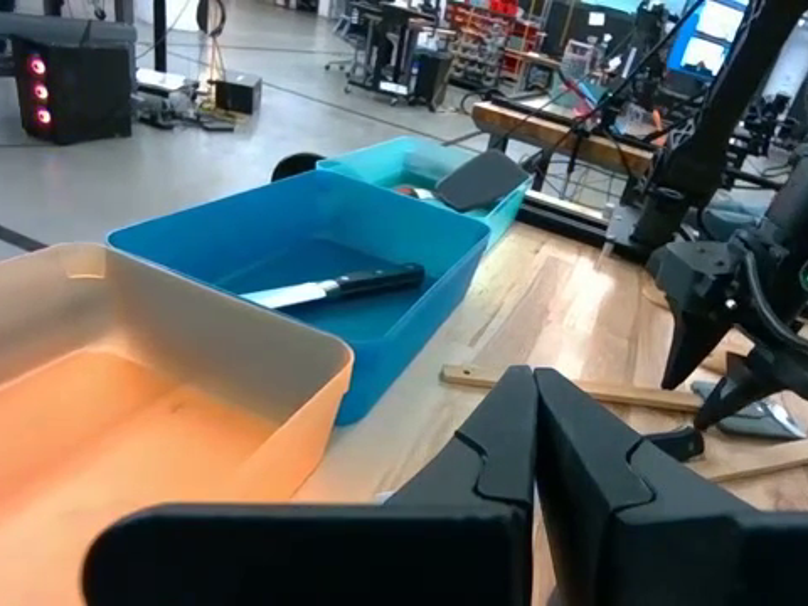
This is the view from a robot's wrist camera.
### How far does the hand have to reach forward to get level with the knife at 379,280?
Close to 14.1in.

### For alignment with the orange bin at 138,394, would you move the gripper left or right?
Left, as far as I can tell.

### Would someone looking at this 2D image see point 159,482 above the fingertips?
No.

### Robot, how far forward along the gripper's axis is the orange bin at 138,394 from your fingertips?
About 6.9in.

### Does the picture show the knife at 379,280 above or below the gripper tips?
The knife at 379,280 appears above the gripper tips in the picture.

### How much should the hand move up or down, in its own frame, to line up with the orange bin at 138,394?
It's 3.8in down in the gripper's frame.

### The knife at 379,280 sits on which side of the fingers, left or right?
I'm going with left.

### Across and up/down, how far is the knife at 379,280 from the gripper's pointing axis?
Move 4.0in left and 3.3in down.

